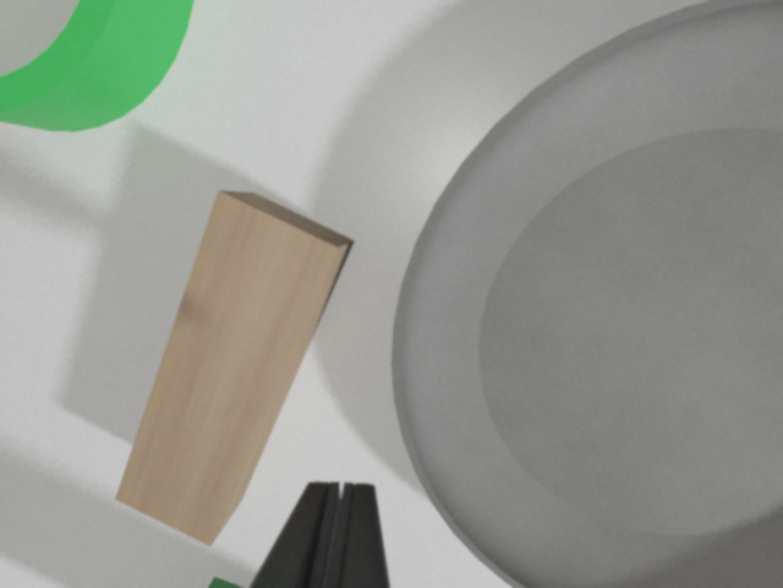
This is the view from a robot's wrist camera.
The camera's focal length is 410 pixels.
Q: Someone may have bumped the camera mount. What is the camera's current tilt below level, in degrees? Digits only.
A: 76
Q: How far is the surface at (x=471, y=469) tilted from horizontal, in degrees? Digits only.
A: 26
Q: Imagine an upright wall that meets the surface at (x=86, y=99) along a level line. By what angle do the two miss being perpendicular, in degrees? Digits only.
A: 90
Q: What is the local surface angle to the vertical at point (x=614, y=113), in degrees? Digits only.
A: 67
